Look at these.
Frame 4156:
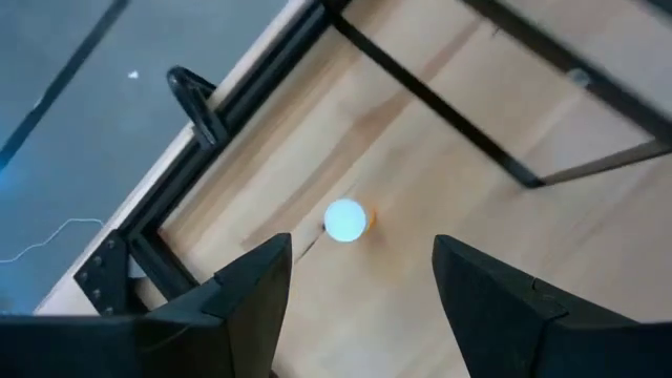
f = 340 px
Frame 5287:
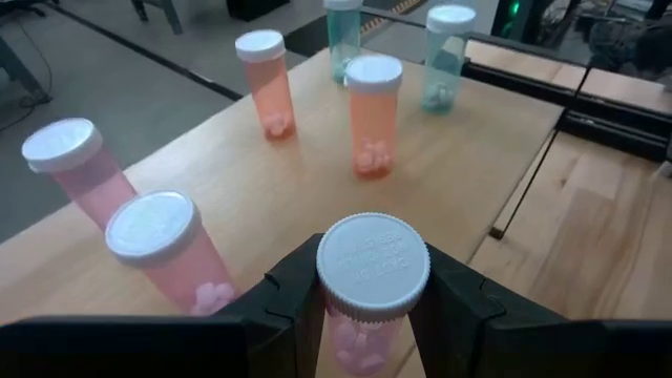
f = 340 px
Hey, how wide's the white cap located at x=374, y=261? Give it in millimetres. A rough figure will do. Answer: 26 millimetres.
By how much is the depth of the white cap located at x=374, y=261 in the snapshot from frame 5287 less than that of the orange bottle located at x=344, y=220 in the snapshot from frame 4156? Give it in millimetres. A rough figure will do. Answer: 125 millimetres.
